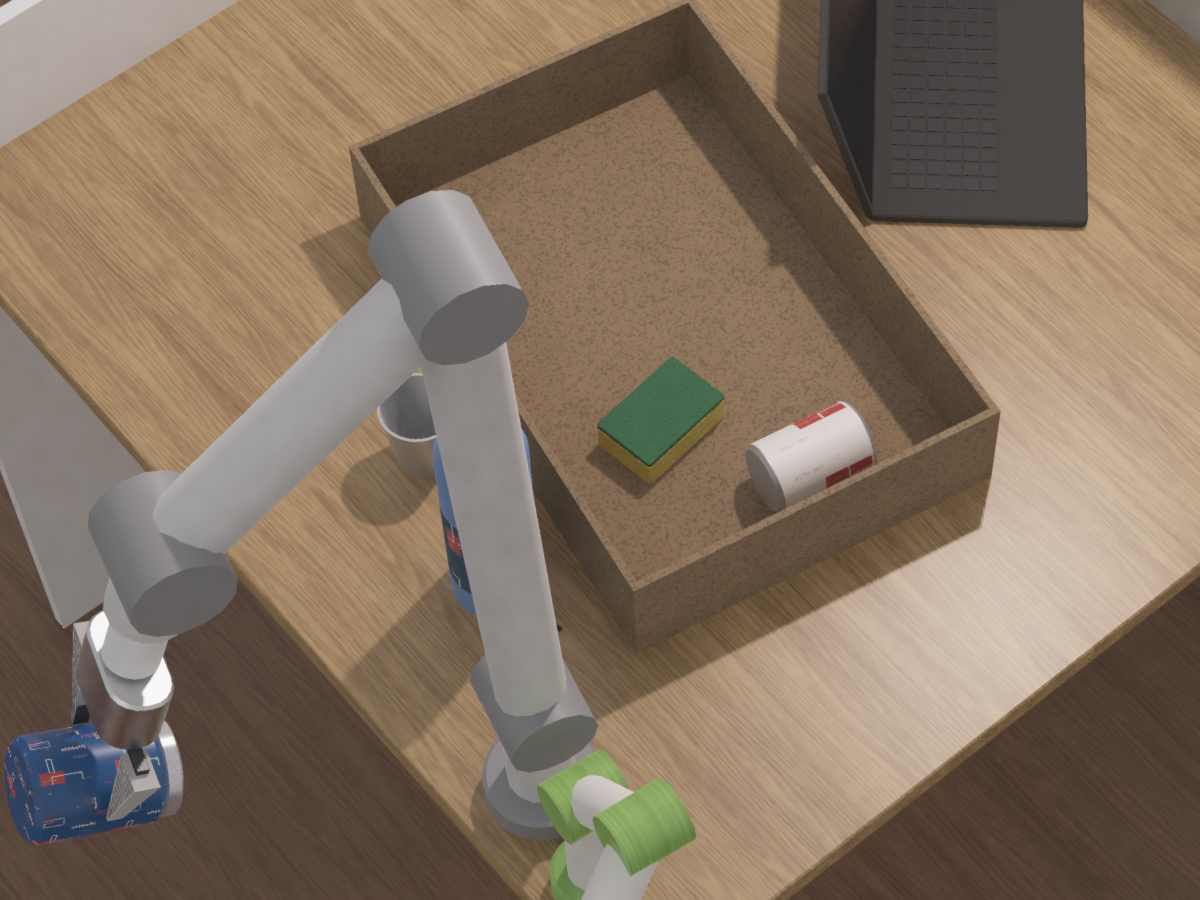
<question>camera to the jar near x=81, y=783 distance pls
Round it.</question>
<answer>2.4 m</answer>
<question>What distance is there between the laptop near x=959, y=108 and the can near x=810, y=455? Round it.</question>
<answer>0.5 m</answer>
<question>How much is the distance from the jar near x=81, y=783 to the sponge near x=661, y=420? Round it.</question>
<answer>0.8 m</answer>
<question>Of the spot at pixel x=713, y=871 and the laptop near x=959, y=108, which is a longer way from the camera?</question>
<answer>The laptop near x=959, y=108</answer>
<question>Camera distance of the sponge near x=661, y=420? Round it.</question>
<answer>3.0 m</answer>
